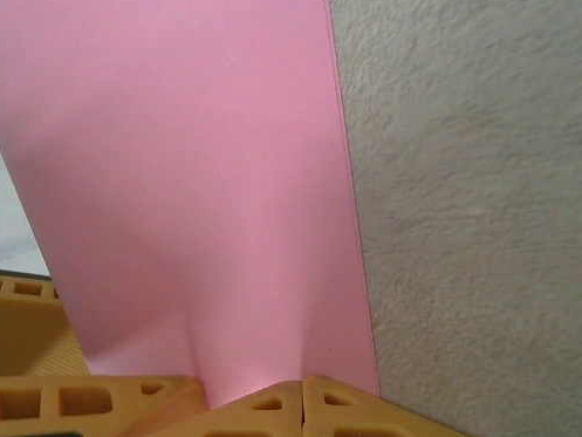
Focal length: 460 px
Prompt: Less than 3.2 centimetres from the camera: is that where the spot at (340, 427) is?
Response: No.

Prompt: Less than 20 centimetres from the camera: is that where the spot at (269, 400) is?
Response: Yes.

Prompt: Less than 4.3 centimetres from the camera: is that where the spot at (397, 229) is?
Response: No.

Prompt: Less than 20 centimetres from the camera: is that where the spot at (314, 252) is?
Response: Yes.

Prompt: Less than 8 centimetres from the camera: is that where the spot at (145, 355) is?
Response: No.

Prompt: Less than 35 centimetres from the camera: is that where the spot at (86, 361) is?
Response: Yes.

